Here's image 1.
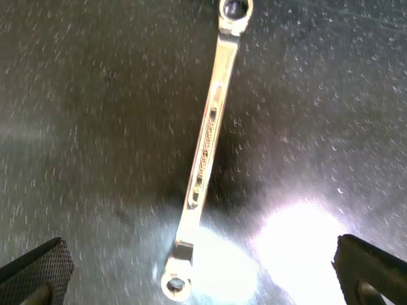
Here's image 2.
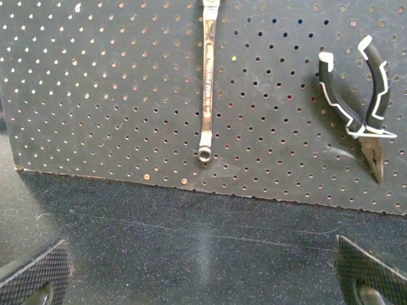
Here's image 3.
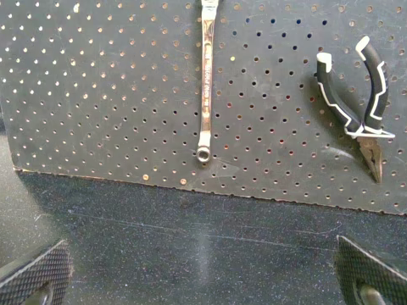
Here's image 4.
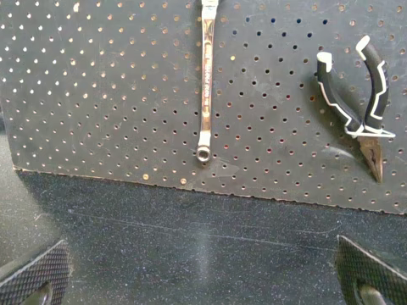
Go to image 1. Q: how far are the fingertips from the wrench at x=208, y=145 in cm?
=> Approx. 9.6 centimetres.
